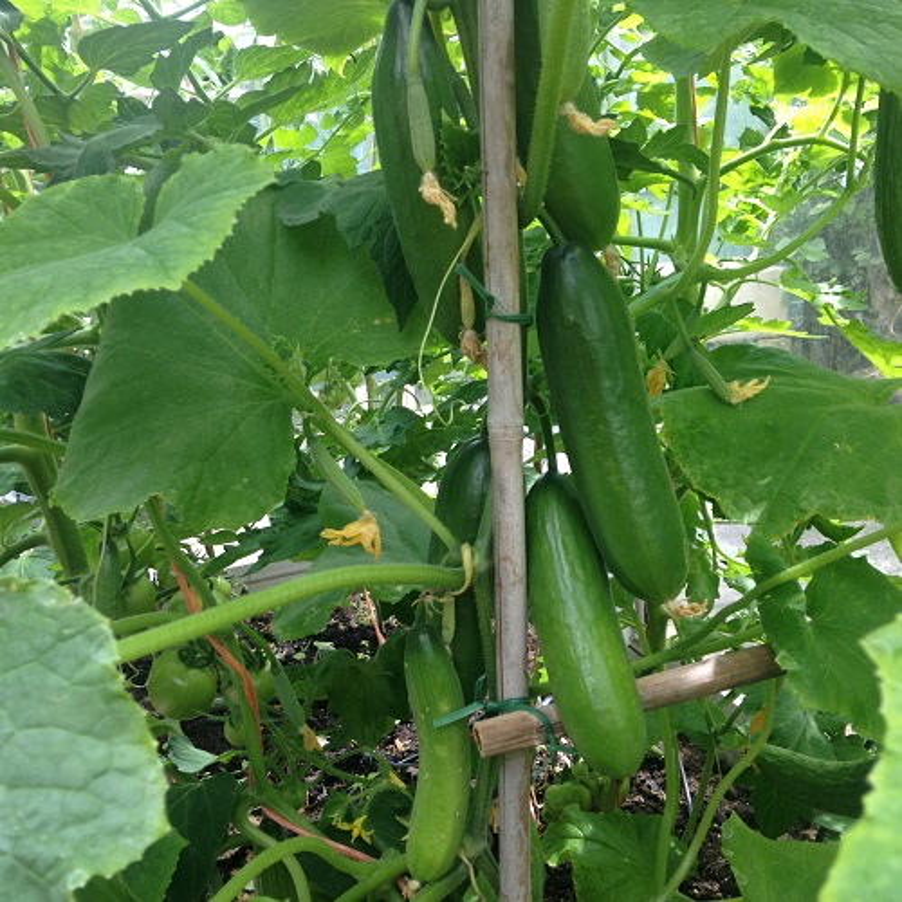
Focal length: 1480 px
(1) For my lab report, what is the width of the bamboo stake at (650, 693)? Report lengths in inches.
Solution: 0.5
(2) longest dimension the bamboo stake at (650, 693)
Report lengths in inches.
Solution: 5.6
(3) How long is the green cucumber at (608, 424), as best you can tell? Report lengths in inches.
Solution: 6.7
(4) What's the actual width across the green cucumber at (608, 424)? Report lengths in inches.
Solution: 1.6
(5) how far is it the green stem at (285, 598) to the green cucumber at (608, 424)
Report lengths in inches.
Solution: 7.1
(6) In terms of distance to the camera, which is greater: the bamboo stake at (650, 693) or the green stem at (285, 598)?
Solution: bamboo stake
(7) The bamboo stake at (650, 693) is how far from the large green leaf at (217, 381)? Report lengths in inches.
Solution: 10.3
